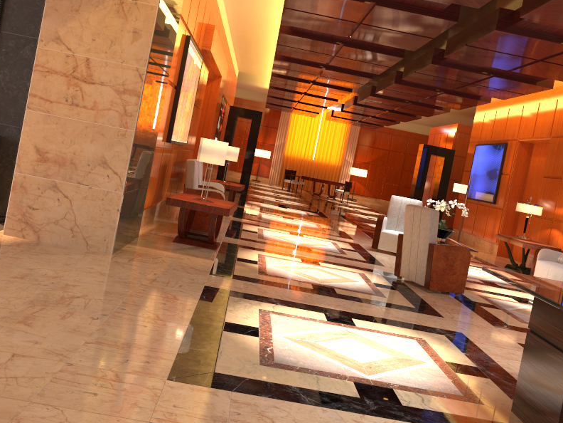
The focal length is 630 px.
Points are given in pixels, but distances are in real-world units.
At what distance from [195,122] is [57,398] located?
917cm

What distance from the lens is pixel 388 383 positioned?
3822 millimetres

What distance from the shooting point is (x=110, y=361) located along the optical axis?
3303 millimetres

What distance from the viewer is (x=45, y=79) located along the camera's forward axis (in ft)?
19.2

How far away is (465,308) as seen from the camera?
683 cm

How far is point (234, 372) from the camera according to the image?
11.4 ft

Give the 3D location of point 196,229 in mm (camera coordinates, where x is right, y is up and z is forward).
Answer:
(-1143, -241, 8514)

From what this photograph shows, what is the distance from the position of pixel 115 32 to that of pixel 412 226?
160 inches

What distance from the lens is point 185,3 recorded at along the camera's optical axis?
771 cm

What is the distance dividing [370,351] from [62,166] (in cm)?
337

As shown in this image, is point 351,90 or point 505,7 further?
point 351,90

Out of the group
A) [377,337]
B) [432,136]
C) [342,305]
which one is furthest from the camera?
[432,136]

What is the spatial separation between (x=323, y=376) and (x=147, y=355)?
1.02 meters

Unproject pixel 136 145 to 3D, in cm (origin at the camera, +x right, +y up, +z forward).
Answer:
(-141, 64, 612)

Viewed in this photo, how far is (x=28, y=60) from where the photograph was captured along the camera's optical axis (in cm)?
685

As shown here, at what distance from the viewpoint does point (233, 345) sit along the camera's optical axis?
398cm

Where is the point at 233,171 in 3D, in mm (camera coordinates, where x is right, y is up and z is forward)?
(-2306, 1937, 30241)

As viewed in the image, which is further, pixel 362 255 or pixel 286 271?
pixel 362 255

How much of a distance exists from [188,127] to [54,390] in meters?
7.54

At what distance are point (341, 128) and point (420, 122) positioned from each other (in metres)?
3.73

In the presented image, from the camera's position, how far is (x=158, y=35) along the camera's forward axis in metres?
6.07

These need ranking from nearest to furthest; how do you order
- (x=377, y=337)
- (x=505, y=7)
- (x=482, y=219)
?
(x=377, y=337) < (x=505, y=7) < (x=482, y=219)

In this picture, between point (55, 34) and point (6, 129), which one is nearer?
point (55, 34)
